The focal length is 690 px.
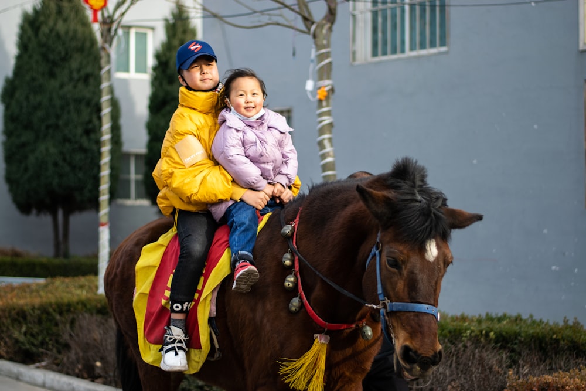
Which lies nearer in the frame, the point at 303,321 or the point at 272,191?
the point at 303,321

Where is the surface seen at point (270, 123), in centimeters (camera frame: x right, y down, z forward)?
(-14, -44, 420)

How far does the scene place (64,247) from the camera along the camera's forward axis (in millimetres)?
20234

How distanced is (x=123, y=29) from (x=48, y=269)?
7902 millimetres

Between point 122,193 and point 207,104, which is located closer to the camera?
point 207,104

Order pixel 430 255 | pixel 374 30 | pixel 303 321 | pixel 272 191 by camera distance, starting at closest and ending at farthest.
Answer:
pixel 430 255 < pixel 303 321 < pixel 272 191 < pixel 374 30

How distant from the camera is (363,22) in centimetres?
1270

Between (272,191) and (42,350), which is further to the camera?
(42,350)

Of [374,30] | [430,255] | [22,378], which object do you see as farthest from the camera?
[374,30]

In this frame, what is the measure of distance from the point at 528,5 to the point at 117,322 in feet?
26.0

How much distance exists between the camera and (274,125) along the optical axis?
4.21 m

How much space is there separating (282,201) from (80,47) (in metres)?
17.7

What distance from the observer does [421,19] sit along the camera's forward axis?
11.8 m

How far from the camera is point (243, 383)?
156 inches

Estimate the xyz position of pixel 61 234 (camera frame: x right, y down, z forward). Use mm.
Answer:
(-7144, 1195, 21344)

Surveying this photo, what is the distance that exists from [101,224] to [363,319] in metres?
9.87

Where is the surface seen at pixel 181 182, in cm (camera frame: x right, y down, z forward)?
(-64, -7, 400)

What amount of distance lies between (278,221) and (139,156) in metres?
18.9

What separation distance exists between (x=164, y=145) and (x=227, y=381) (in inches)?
58.4

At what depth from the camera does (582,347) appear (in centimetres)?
559

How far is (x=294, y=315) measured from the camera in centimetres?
353

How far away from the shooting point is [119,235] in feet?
70.9

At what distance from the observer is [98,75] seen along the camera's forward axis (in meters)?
20.4
